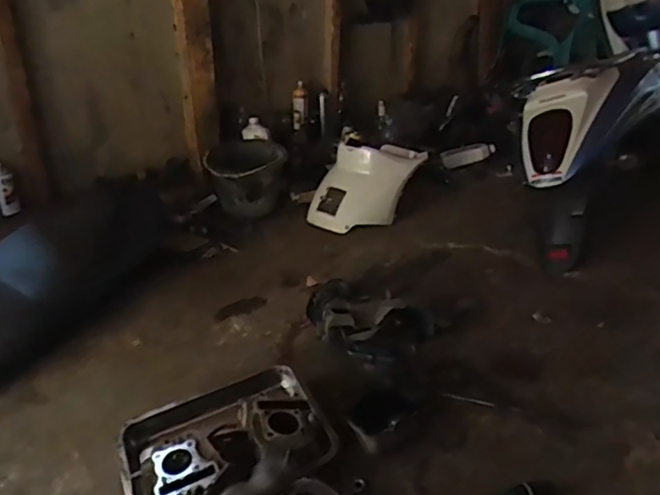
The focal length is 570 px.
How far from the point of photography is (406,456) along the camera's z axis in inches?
38.15

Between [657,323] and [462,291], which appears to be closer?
[657,323]

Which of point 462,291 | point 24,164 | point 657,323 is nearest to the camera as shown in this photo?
point 657,323

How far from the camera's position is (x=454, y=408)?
3.560ft

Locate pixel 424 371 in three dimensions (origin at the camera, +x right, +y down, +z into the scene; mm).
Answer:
(189, 249, 1149)

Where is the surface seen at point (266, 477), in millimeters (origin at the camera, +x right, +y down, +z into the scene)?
(-40, 145, 361)

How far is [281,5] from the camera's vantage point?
2.173 metres

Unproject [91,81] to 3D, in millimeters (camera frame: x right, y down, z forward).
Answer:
(-762, -528, 1824)

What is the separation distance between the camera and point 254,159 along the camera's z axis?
6.551 ft

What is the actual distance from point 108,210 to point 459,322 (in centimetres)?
98.6

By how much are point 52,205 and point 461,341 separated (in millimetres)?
1250

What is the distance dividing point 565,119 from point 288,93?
1155 millimetres

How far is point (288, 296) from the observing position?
1.507 metres

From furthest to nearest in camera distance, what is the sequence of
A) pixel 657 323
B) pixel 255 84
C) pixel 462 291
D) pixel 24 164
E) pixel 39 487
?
pixel 255 84 → pixel 24 164 → pixel 462 291 → pixel 657 323 → pixel 39 487

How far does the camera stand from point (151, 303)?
5.083 ft

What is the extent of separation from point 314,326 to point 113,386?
0.460 metres

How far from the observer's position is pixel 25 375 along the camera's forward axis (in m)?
1.304

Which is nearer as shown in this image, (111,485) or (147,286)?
(111,485)

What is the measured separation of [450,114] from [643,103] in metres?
1.254

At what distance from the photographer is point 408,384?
1.085m

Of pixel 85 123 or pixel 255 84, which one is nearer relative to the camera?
pixel 85 123

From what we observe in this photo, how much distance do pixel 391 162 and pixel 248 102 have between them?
2.100 ft

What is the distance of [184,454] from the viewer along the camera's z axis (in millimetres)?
920
